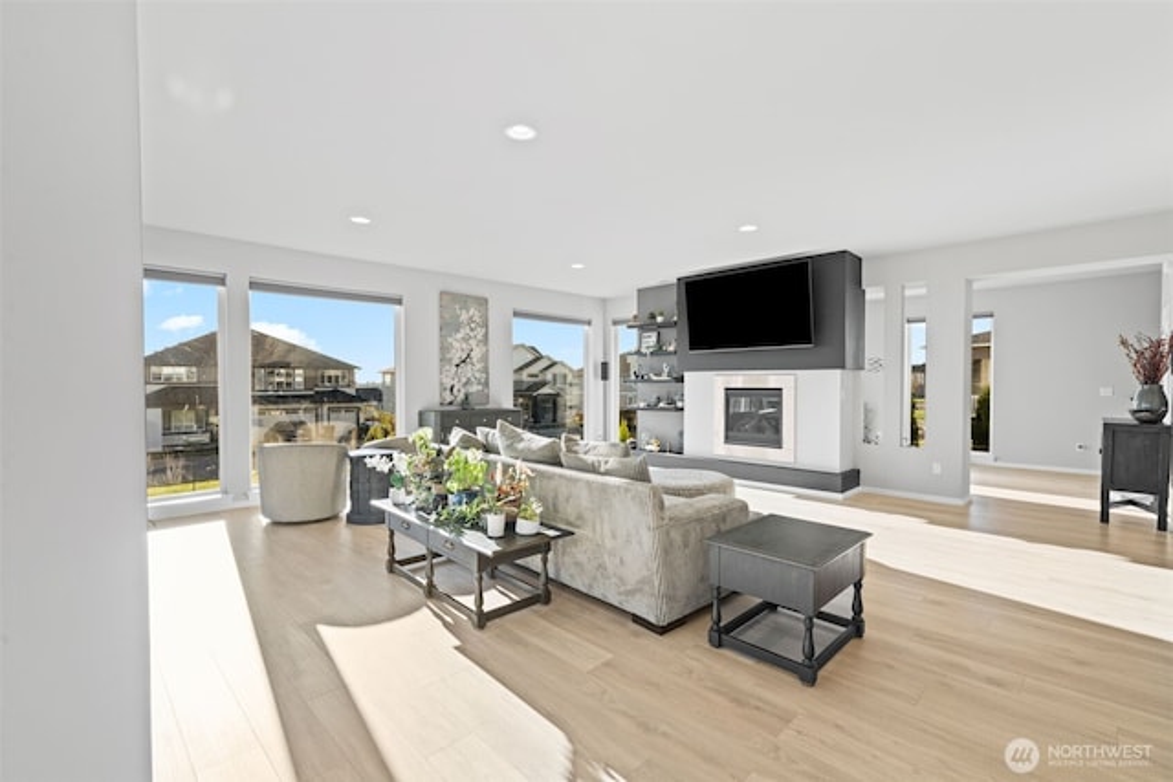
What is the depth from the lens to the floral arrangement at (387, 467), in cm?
355.5
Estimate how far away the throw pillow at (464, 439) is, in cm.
401.6
